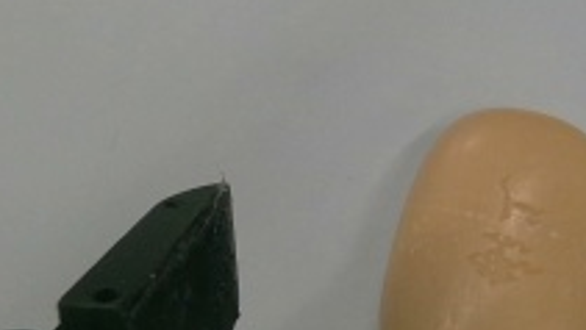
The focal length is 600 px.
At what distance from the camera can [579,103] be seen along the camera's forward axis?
0.189 m

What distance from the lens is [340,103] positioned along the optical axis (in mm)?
204

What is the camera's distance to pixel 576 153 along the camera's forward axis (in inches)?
6.03

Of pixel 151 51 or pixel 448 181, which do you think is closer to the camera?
pixel 448 181

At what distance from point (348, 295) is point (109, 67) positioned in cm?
12.2

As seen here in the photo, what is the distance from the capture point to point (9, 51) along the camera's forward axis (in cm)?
24.0

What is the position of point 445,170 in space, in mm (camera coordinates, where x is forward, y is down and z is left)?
(159, 1, -41)

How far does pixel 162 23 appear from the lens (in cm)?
23.6

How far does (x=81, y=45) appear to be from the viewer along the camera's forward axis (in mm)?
236

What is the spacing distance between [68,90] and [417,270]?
14.4 centimetres

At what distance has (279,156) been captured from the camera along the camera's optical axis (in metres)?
0.197

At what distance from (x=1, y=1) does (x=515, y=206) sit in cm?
21.3

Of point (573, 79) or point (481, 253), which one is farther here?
point (573, 79)

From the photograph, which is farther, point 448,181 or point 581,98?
point 581,98

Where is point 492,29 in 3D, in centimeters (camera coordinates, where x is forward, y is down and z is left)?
(21.1, -4.9, -7.2)

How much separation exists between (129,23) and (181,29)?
0.021 m

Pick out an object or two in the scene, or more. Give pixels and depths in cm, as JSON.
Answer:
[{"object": "soap bar", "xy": [501, 270], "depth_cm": 14.1}]

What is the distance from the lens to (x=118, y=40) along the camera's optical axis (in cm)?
23.5
